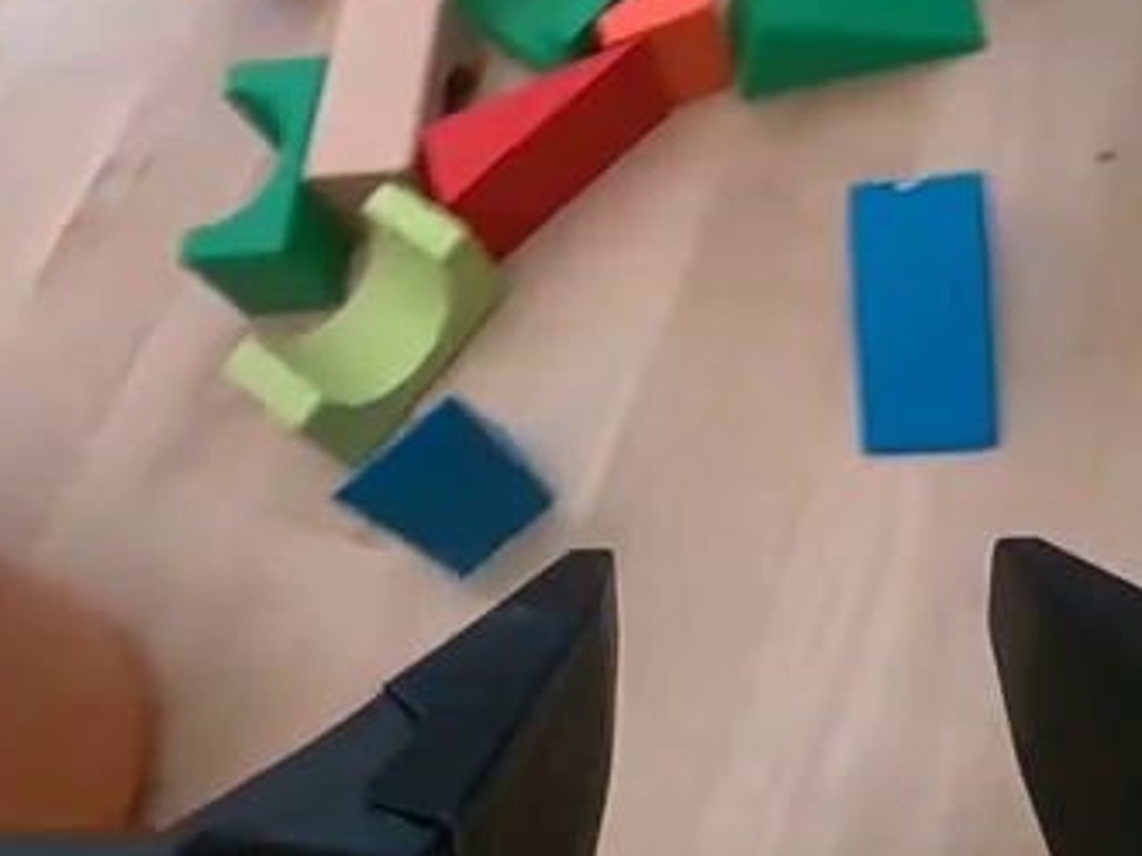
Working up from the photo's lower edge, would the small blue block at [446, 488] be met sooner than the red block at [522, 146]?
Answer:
Yes.
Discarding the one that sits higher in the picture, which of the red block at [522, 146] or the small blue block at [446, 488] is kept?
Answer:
The small blue block.
